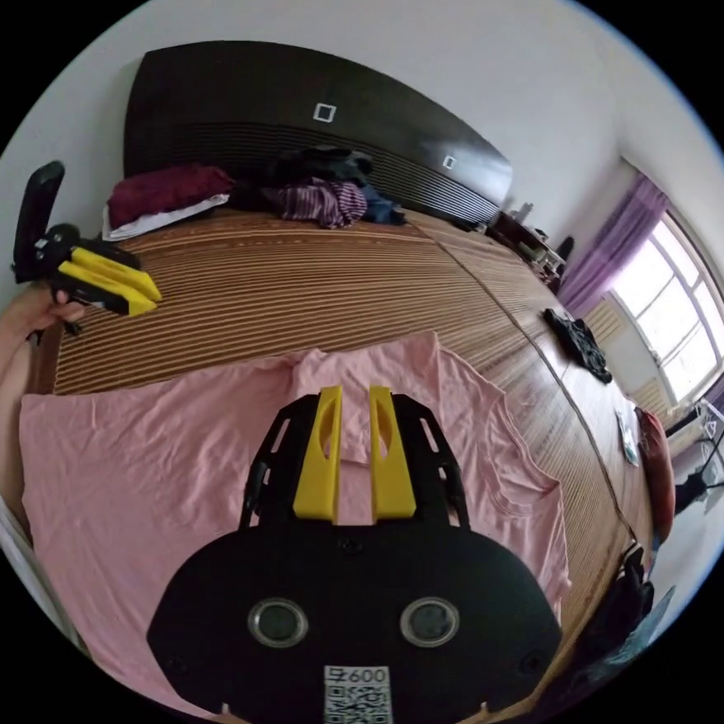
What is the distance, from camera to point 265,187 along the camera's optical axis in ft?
2.06

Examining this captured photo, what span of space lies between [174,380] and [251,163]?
3.055 feet

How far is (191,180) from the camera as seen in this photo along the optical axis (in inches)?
16.10

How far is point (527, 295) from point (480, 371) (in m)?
0.81

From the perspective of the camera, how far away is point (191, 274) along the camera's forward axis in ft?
1.24

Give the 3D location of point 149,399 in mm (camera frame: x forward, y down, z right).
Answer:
(232, 52, -288)

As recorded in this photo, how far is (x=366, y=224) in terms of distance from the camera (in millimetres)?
744

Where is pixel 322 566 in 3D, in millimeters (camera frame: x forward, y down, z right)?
(39, 45, -8)

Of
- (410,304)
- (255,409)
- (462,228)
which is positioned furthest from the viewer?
(462,228)

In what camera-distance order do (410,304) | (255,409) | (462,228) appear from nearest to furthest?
(255,409), (410,304), (462,228)

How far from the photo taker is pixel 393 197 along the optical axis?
1.14m

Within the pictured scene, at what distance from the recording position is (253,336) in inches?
13.82

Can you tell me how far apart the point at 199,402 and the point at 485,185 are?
2.08 meters

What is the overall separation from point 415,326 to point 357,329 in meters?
0.14

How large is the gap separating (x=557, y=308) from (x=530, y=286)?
0.25 meters

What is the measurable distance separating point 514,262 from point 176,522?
187.6 centimetres

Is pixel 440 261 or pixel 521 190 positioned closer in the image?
pixel 440 261

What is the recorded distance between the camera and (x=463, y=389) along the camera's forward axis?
0.43 m

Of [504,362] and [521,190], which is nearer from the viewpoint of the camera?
[504,362]

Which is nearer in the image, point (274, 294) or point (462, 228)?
point (274, 294)

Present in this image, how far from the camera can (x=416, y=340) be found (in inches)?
18.09

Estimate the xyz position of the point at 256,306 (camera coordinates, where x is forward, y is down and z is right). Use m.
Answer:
(0.385, -0.100, -0.191)

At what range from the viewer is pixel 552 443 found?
43.9cm
